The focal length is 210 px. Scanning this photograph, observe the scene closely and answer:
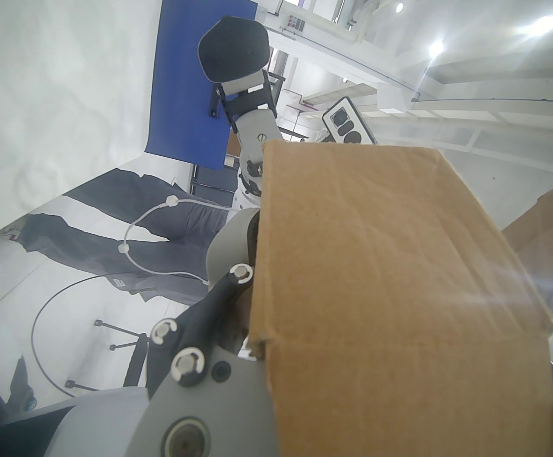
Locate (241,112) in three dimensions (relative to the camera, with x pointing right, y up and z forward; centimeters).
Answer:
(-2.6, 11.2, 19.8)

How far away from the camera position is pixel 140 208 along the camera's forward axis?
0.835 meters

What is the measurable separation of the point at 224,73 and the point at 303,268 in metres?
0.180

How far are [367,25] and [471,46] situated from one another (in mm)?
2851

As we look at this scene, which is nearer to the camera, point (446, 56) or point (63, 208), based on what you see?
point (63, 208)

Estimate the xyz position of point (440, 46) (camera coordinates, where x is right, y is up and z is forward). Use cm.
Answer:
(396.0, 418.0, 426.2)

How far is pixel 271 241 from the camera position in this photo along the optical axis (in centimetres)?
7.1

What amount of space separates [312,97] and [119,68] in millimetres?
8096

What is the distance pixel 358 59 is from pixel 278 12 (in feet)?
7.790

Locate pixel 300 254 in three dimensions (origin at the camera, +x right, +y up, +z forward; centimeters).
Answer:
(1.0, -0.9, 6.9)

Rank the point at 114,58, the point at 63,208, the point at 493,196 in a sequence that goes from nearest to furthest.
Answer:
the point at 114,58 < the point at 63,208 < the point at 493,196

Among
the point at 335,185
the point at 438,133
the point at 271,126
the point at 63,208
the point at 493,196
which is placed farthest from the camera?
the point at 438,133

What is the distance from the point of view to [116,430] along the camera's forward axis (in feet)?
0.876

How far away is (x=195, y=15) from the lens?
1.374 ft

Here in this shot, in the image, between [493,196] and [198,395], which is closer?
[198,395]

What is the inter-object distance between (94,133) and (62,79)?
0.292 ft

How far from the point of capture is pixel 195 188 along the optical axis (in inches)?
159.56

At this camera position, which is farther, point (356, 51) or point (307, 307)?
point (356, 51)

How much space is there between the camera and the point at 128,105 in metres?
0.353

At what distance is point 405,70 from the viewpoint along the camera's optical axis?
208.45 inches

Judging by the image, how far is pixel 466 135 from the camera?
454.7 cm

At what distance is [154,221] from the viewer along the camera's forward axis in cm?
82.9

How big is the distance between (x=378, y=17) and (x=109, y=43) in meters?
7.915
